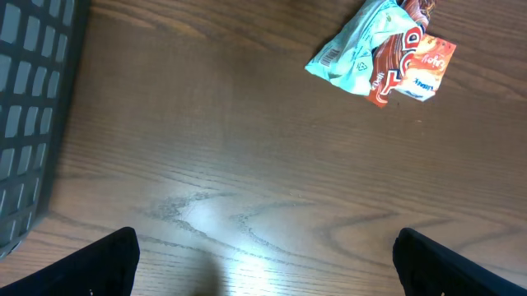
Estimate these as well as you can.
In the left-right direction, how far is the packet at (420,83) from the fingers (cm)?
right 18.3 cm
Moving forward 59 cm along where it's aimed, does the hand stay short of the packet at (420,83)? Write 1 for yes and 0 for no.
0
